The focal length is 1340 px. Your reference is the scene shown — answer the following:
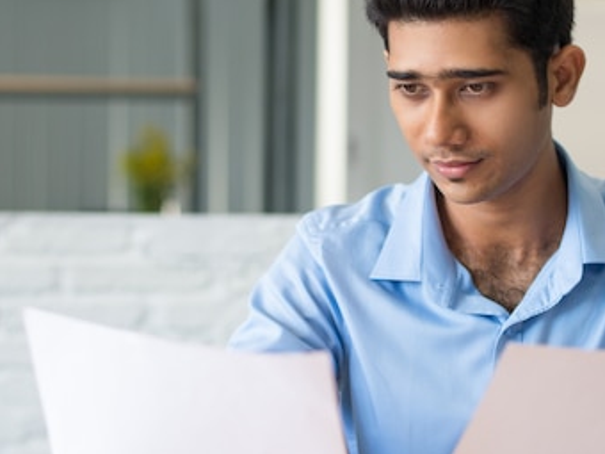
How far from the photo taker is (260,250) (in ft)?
7.73

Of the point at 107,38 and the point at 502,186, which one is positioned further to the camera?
the point at 107,38

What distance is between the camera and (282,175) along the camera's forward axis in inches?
101

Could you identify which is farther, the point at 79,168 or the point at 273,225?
the point at 79,168

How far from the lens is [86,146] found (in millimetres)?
5380

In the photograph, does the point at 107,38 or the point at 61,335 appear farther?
the point at 107,38

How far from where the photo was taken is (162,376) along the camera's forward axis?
86cm

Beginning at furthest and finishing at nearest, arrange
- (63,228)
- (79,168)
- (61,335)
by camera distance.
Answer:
(79,168), (63,228), (61,335)

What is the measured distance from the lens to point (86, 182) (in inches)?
214

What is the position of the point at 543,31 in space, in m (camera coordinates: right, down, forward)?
(0.25, -0.20, 1.39)

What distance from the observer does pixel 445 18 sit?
52.8 inches

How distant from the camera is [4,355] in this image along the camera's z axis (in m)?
2.34

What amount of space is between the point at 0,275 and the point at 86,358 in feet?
4.95

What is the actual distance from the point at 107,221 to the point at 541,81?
3.69 feet

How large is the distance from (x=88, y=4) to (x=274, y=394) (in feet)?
15.9

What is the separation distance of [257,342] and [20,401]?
3.49ft

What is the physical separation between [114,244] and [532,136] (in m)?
1.13

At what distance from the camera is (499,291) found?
4.74ft

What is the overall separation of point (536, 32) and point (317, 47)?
448 cm

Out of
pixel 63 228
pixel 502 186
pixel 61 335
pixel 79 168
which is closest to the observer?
pixel 61 335

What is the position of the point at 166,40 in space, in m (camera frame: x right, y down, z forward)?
(-0.56, -0.77, 5.54)

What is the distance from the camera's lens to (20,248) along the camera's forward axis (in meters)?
2.35

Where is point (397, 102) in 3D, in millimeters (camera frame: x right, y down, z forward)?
(96, -125, 1344)
